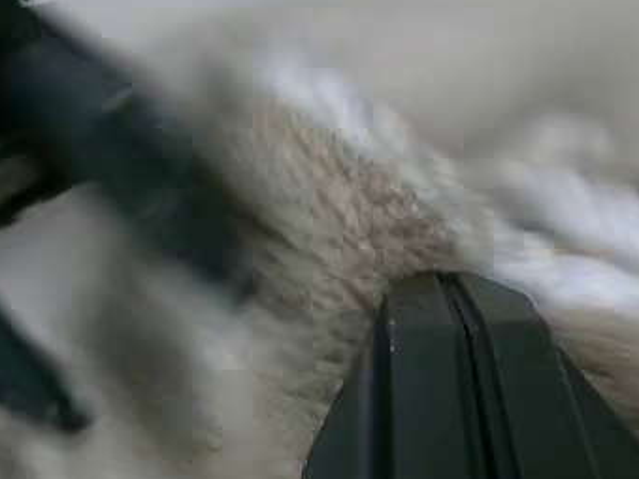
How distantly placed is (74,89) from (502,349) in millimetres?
89

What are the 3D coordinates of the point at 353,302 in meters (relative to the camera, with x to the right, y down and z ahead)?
(0.005, 0.008, 0.100)

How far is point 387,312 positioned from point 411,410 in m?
0.017

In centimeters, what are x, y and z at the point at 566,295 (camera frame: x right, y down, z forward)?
(3.1, 0.7, 9.3)

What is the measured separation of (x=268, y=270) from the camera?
4.38 inches

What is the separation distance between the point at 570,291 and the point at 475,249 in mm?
13

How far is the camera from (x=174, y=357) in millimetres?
120

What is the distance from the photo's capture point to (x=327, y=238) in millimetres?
106

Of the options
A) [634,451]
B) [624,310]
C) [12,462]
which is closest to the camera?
[634,451]

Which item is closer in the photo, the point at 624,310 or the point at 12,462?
the point at 624,310

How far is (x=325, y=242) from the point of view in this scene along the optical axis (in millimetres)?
106

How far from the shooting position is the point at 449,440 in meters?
0.065

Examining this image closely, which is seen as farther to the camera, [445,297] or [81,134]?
[81,134]

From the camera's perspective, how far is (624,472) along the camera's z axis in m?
0.064

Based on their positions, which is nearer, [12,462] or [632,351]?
[632,351]

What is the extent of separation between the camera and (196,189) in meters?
0.109

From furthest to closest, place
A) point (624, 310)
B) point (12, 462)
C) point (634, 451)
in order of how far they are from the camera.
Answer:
point (12, 462) > point (624, 310) > point (634, 451)

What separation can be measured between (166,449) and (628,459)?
0.070 metres

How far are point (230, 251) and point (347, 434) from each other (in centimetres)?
4.4

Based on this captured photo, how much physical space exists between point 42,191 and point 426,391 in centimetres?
9.4

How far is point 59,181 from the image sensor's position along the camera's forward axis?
0.136 metres

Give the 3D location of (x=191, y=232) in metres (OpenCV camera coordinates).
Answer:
(-0.018, -0.001, 0.106)

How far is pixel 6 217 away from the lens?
0.453ft
